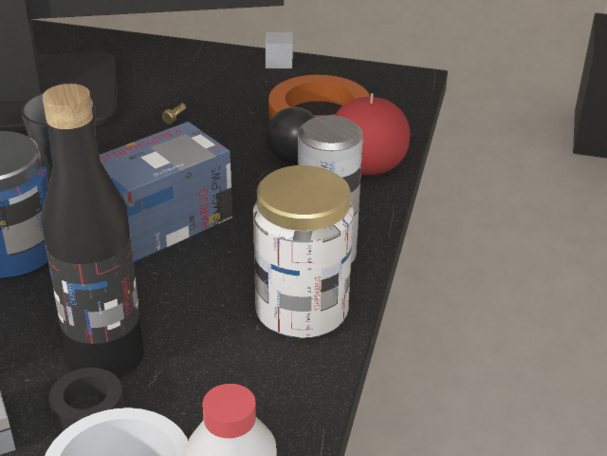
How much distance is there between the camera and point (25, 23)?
1.014 m

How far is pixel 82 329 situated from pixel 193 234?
0.204 metres

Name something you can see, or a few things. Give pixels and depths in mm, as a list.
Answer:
- block (278, 49): 1143 mm
- bottle (88, 242): 654 mm

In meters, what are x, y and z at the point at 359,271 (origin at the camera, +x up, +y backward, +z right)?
(-0.038, -0.844, 0.050)

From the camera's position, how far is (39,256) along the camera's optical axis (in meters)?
0.828

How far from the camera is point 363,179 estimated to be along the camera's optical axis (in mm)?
963

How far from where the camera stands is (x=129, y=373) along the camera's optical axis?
2.424ft

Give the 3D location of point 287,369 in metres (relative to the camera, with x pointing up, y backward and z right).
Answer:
(-0.110, -0.745, -0.012)

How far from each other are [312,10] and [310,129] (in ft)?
8.683

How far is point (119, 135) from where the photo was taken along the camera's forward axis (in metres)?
1.027

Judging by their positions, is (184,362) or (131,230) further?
(131,230)

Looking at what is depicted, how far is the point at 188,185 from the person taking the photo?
0.849 metres

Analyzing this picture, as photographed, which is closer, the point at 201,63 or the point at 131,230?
the point at 131,230

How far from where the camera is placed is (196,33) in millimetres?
3175

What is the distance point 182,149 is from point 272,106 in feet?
0.644

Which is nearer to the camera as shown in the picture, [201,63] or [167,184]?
[167,184]

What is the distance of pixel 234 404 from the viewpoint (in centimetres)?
54.3

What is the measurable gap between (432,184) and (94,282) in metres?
1.857
